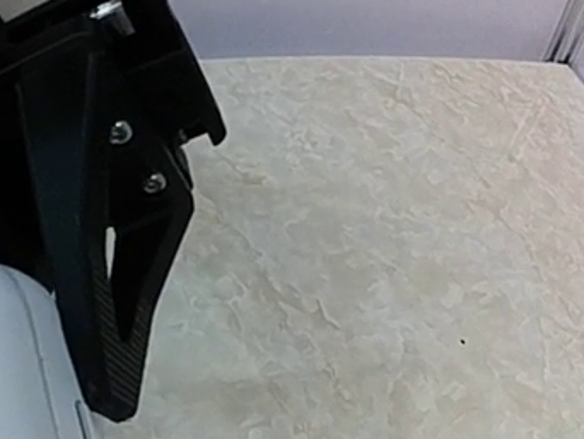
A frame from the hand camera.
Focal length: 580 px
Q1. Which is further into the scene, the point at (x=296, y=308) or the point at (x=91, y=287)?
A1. the point at (x=296, y=308)

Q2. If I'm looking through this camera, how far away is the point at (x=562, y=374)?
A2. 404 mm

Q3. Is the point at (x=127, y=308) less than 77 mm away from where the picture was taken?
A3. no

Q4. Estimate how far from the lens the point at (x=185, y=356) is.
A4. 370 mm

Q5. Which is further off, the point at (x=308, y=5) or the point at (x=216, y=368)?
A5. the point at (x=308, y=5)

